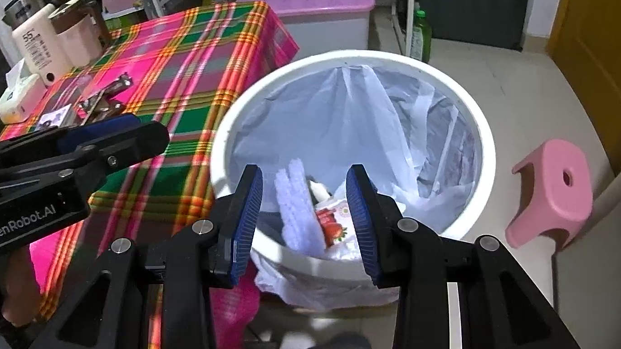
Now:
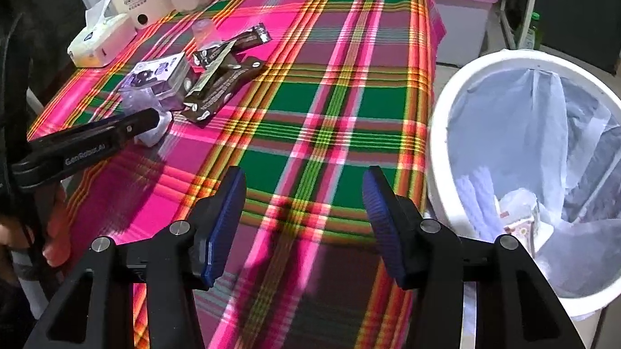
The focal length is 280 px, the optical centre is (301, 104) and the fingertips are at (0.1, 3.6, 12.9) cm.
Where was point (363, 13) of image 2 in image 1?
[200, 50]
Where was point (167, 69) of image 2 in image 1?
[60, 118]
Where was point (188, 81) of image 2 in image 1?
[75, 125]
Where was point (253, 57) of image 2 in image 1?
[116, 101]
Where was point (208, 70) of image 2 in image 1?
[87, 115]
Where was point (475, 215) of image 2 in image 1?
[284, 200]
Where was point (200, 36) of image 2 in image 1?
[85, 88]
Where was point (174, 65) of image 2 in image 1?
[64, 114]
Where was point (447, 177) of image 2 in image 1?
[219, 167]
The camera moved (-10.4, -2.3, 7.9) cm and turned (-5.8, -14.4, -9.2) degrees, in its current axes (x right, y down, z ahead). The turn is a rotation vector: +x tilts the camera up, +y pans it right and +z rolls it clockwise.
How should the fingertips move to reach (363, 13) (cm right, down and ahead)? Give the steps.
Same point in image 1: (200, 50)
Lens distortion: too large to triangulate
Depth by eye ≈ 31.5 cm
Right of the camera ≈ 7.3 cm
Down from the camera ≈ -10.8 cm
From the fingertips = (right, down, depth) - fingertips = (7.3, -10.8, 31.5) - (0.1, 3.6, 12.9) = (7.2, -14.4, 18.6) cm
If I closed now, would that point be between the fingertips? no
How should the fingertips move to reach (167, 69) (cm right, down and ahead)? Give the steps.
Same point in image 1: (60, 118)
Lens distortion: too large to triangulate
Depth by eye ≈ 24.9 cm
Right of the camera ≈ -13.0 cm
Down from the camera ≈ -3.4 cm
From the fingertips = (right, down, depth) - fingertips = (-13.0, -3.4, 24.9) - (0.1, 3.6, 12.9) = (-13.1, -7.0, 12.0) cm
If I closed now, would that point be between the fingertips? no
